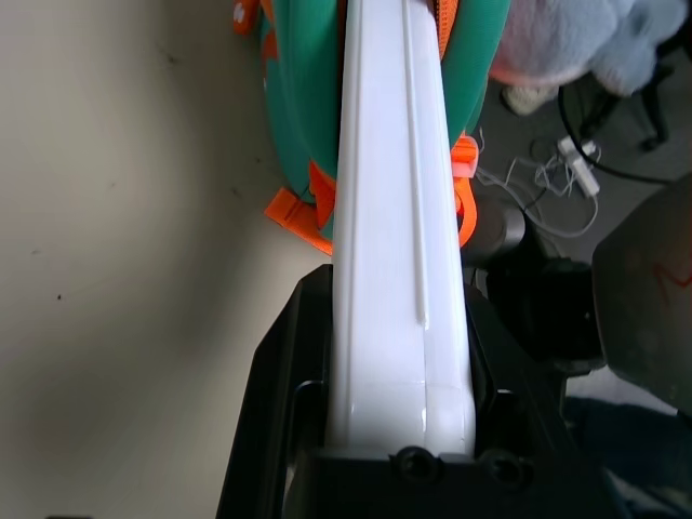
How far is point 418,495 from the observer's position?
58 millimetres

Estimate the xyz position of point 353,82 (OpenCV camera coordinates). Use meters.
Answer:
(0.002, -0.050, 0.118)

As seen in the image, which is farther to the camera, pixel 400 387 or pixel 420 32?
pixel 420 32

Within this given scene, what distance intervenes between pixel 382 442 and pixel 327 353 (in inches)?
0.79

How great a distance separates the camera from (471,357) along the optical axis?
0.091 metres

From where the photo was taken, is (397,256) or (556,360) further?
(556,360)

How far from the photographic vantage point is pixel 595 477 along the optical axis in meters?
0.062

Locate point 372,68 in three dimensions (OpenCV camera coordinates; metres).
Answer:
(0.007, -0.054, 0.120)

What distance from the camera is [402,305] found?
0.300 ft

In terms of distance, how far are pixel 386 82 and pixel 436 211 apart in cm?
4.2

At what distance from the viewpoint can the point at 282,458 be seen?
0.217ft

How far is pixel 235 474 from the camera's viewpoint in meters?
0.063

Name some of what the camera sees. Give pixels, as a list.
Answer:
- backpack [307,96]

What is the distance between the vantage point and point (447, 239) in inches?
3.91

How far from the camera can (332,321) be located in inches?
3.70

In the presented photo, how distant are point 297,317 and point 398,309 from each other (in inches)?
0.86

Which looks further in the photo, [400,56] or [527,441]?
[400,56]

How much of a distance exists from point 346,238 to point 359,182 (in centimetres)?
1.5
